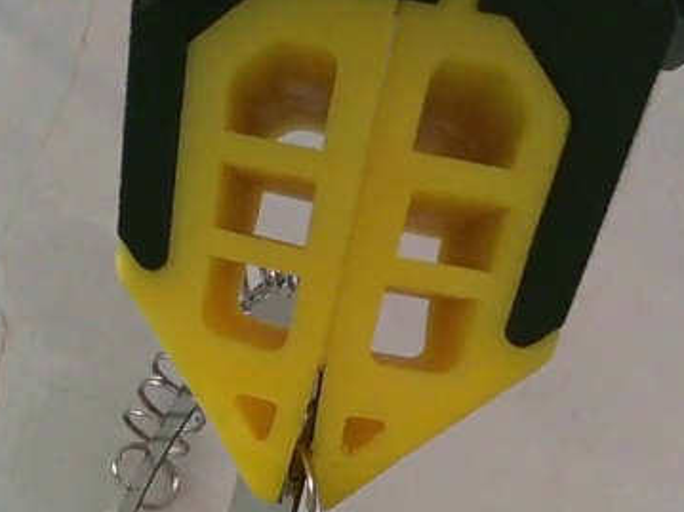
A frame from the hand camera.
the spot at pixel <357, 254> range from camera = 84 mm
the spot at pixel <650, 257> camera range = 360 mm
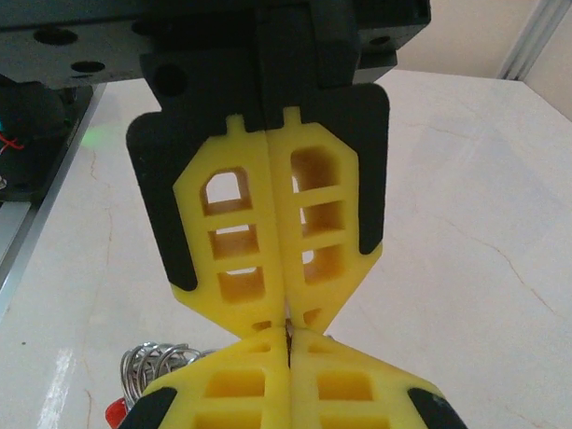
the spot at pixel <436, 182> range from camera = 418 mm
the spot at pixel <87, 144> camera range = 377 mm
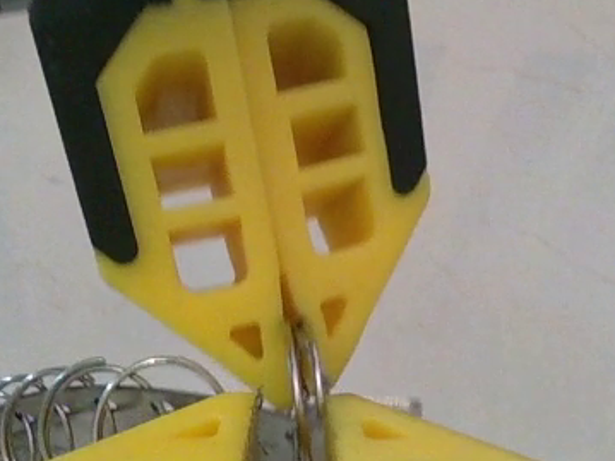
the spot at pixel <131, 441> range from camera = 76 mm
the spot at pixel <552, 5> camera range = 636 mm
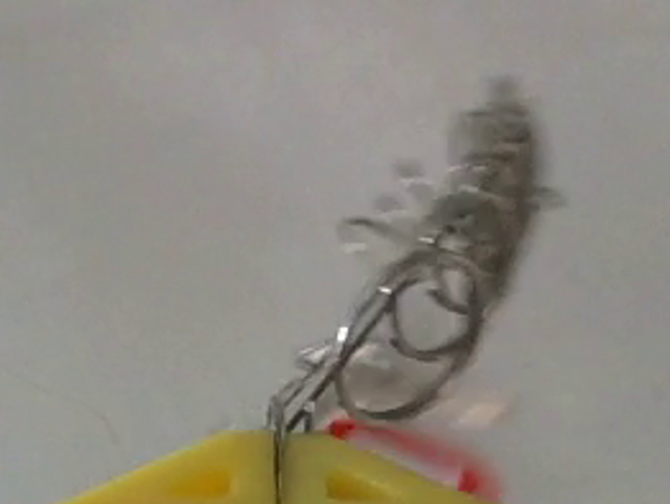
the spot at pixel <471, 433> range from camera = 273 mm
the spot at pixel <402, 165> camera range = 290 mm
